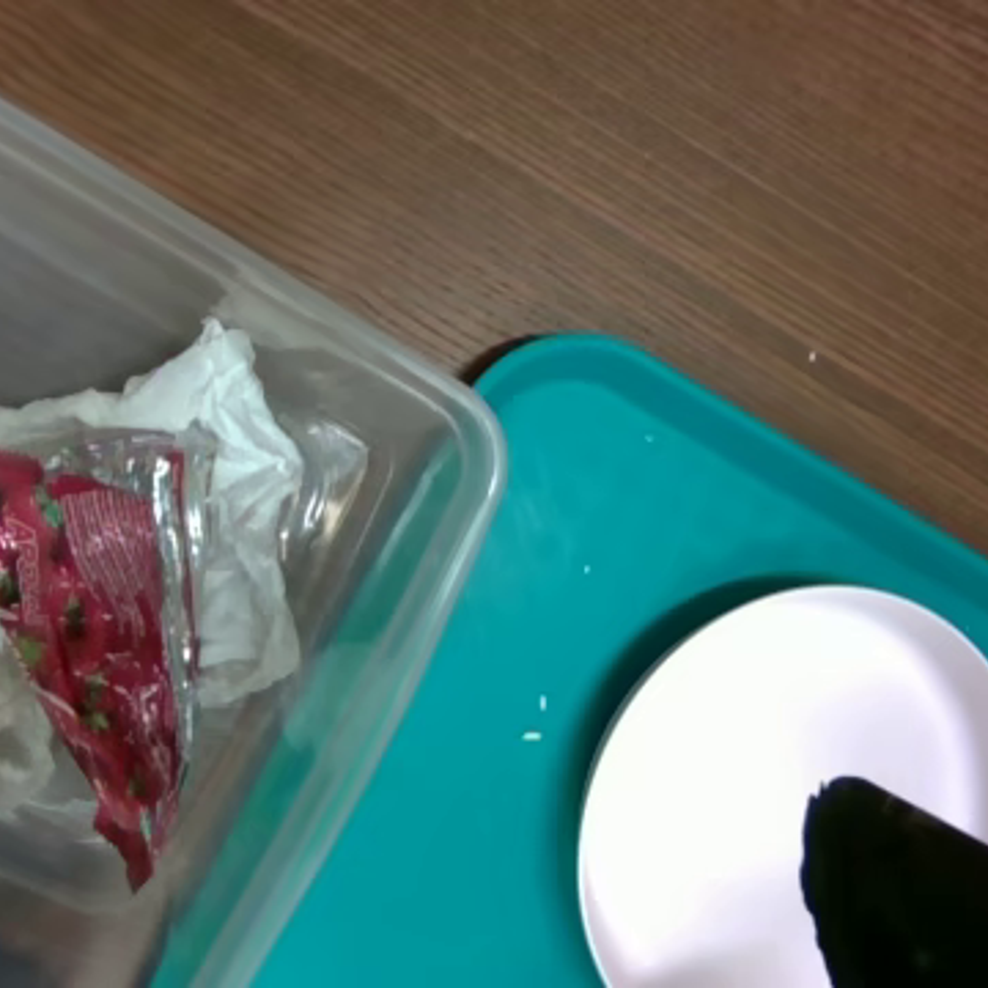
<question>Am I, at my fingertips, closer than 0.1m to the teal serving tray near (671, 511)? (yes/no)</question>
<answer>no</answer>
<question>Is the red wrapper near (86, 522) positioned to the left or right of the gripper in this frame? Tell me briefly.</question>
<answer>Going by the photo, left.</answer>
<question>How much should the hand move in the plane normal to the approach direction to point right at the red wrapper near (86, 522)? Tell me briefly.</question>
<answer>The gripper should go 0.079m left and 0.038m down.</answer>
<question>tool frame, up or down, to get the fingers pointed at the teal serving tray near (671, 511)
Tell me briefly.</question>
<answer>Shift down.</answer>
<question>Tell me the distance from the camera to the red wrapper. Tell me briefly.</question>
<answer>The depth is 0.237m.</answer>
